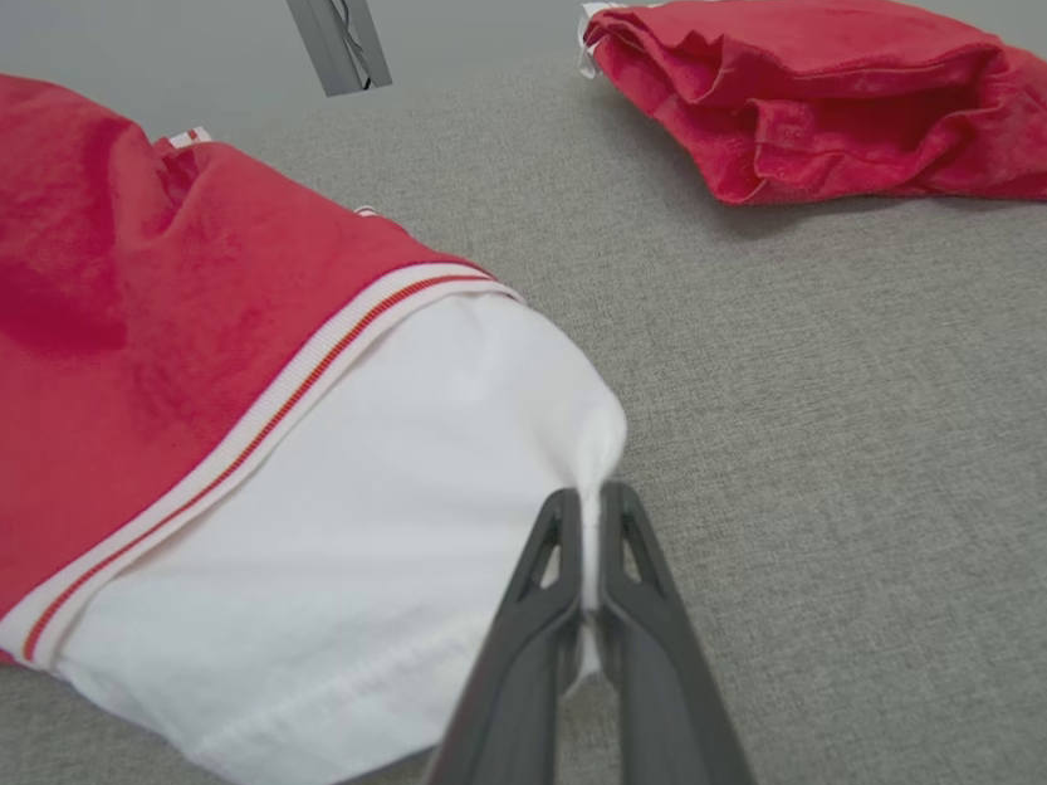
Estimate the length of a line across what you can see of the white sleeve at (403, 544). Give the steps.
True size ≈ 11.0 cm
Edges: (177, 748), (596, 371)
Apparent size = √((596 - 177)² + (748 - 371)²) = 564 px
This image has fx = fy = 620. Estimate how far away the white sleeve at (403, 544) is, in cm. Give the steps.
Depth = focal length · true size / apparent size = 620 · 11.0 / 564 = 12.1 cm
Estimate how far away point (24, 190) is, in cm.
18.9
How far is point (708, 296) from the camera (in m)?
0.19
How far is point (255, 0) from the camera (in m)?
0.53
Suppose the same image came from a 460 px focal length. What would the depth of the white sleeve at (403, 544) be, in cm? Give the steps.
Depth = focal length · true size / apparent size = 460 · 11.0 / 564 = 9.0 cm
